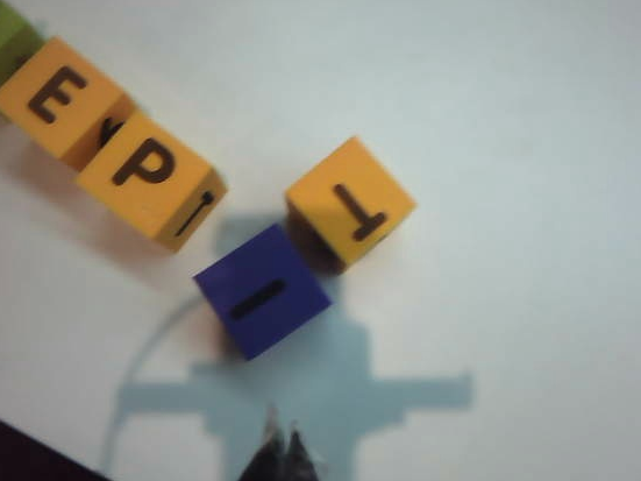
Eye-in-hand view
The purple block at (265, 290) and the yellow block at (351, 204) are 0.063 meters apart.
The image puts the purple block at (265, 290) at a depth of 0.266 meters.
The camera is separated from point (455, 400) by 0.306 meters.
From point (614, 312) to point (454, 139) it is 0.144 meters.
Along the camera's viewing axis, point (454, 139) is 0.335 meters out.
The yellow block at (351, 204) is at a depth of 0.275 meters.
